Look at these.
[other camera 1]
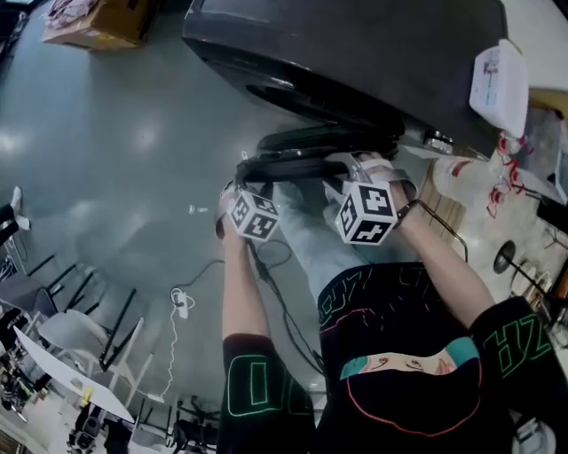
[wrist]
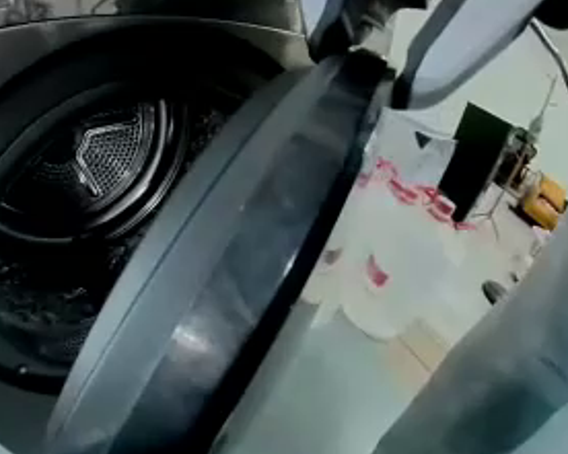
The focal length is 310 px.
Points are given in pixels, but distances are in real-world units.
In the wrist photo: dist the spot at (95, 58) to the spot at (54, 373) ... 14.6 inches.
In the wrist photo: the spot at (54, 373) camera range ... 11.7 inches.
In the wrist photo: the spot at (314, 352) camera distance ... 35.7 inches.
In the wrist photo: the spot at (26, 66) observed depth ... 6.0 inches.
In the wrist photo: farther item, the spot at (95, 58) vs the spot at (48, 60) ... The spot at (95, 58).
